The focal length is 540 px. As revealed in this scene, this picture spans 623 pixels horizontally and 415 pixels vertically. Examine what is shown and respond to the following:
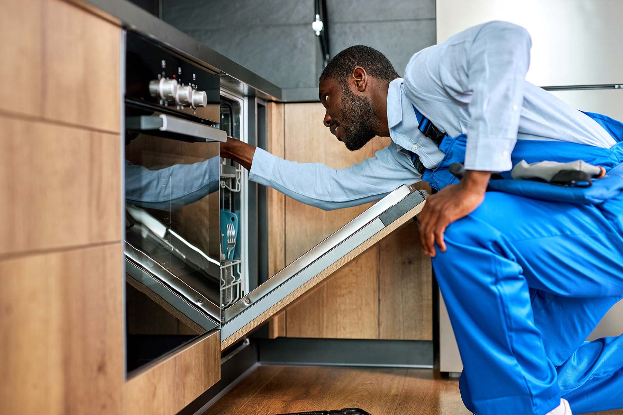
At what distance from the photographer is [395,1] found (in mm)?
2338

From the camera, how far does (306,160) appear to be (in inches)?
77.7

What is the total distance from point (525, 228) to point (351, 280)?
0.95m

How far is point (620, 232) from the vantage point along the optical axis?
44.4 inches

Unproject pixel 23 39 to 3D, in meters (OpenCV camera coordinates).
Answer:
(-0.39, -0.23, 0.73)

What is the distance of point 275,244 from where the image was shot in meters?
1.96

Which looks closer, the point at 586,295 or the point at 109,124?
the point at 109,124

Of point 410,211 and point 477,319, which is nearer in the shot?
point 477,319

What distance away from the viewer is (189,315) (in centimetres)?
123

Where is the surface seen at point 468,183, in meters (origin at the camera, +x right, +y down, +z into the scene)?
(0.32, -0.05, 1.09)

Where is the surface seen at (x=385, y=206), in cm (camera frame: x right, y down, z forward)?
(19, 0, 138)

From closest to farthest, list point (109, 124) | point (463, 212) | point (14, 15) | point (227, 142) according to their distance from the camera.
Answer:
point (14, 15), point (109, 124), point (463, 212), point (227, 142)

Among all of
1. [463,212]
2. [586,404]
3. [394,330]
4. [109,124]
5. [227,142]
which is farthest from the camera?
[394,330]

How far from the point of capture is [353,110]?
1.56 m

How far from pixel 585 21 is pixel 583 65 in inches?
5.7

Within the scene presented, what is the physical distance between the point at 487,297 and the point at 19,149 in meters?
0.85

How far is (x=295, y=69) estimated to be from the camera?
7.82 ft

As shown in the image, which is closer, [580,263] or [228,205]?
[580,263]

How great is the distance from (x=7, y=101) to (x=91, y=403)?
19.2 inches

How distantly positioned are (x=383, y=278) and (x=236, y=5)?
141cm

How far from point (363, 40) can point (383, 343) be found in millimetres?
1281

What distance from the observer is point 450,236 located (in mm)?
1090

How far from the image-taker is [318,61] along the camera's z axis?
2.36 metres
